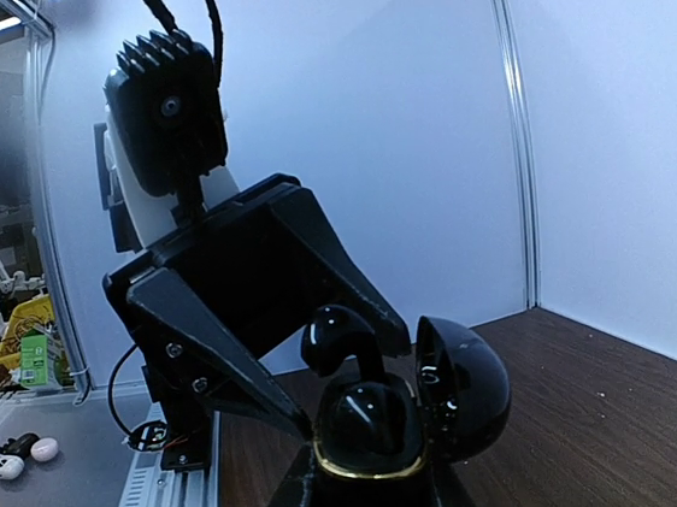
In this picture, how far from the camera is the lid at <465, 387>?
9.1 cm
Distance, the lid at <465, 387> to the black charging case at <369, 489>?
3.6 cm
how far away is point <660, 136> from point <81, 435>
106.7 cm
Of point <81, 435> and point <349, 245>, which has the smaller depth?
Point <81, 435>
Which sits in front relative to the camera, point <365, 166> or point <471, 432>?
Point <471, 432>
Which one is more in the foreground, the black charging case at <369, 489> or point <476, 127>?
The black charging case at <369, 489>
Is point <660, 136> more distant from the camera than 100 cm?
No
